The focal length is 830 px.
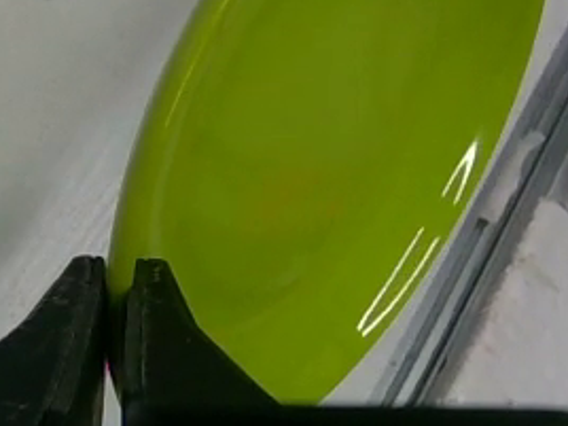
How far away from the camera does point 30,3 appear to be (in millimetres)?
367

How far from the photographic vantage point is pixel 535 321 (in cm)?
52.8

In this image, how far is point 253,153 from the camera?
19.7cm

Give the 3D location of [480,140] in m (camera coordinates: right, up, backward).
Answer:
(0.053, 0.020, -0.241)

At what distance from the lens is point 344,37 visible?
0.205 m

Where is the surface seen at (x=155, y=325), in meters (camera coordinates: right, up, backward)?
(-0.017, -0.015, -0.108)

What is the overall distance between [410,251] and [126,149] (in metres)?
0.191

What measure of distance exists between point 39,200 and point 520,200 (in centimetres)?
30.1

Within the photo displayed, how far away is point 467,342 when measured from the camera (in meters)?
0.501

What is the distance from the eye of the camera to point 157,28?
15.86 inches

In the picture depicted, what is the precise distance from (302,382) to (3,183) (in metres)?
0.202

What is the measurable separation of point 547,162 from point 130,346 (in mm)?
478

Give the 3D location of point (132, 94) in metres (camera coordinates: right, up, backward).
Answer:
(-0.074, 0.058, -0.394)

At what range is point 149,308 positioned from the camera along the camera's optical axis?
0.376ft

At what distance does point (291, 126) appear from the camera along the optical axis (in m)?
0.206

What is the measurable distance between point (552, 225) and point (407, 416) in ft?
1.727

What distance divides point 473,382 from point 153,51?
0.265 meters

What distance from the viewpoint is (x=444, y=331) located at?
0.497m
